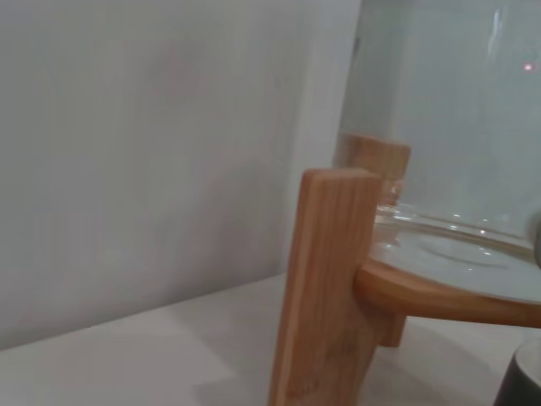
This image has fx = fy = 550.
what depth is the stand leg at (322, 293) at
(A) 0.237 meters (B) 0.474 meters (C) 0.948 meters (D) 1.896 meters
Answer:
A
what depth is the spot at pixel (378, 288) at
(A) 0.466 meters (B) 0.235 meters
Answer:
B
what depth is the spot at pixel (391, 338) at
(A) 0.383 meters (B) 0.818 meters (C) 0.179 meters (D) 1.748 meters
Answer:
A
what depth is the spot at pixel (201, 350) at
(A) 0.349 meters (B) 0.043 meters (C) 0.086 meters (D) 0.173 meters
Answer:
A
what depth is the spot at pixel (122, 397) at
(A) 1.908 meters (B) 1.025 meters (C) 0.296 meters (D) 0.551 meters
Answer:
C
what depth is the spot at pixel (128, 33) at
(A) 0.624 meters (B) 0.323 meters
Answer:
B
